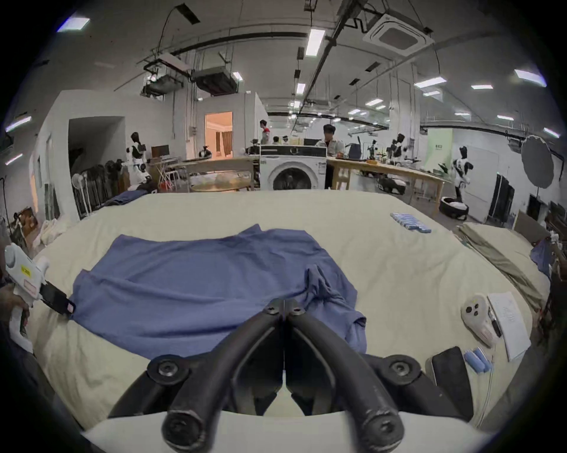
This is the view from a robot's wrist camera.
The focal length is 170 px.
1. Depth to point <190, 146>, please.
Roughly 5.156 meters from the viewpoint.
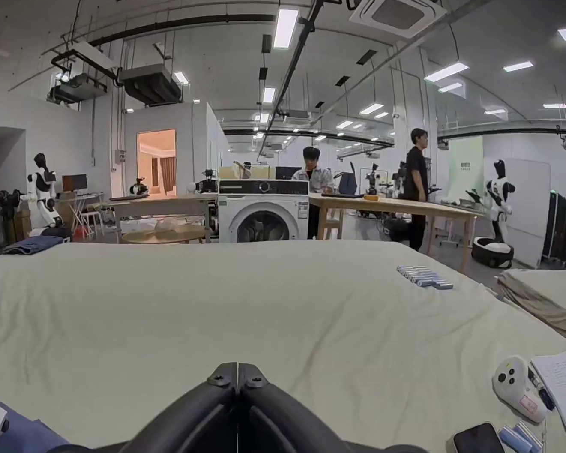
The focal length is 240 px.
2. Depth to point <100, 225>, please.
Roughly 3.595 meters from the viewpoint.
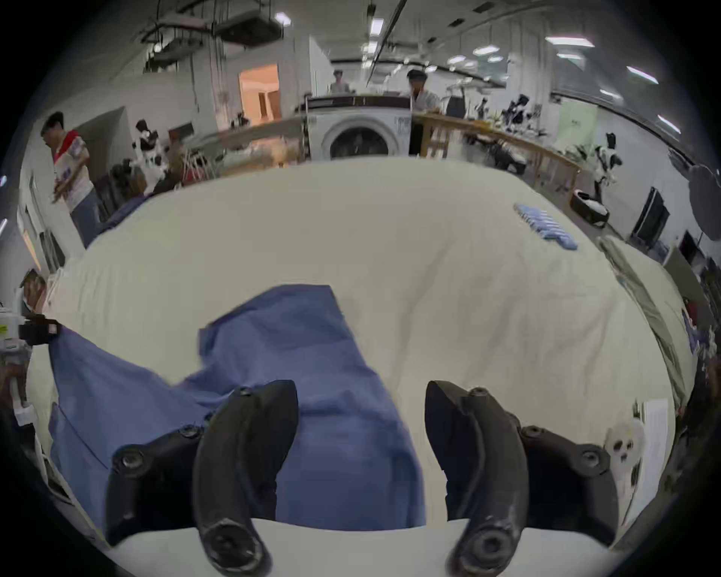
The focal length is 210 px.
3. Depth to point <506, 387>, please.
Roughly 0.170 meters from the viewpoint.
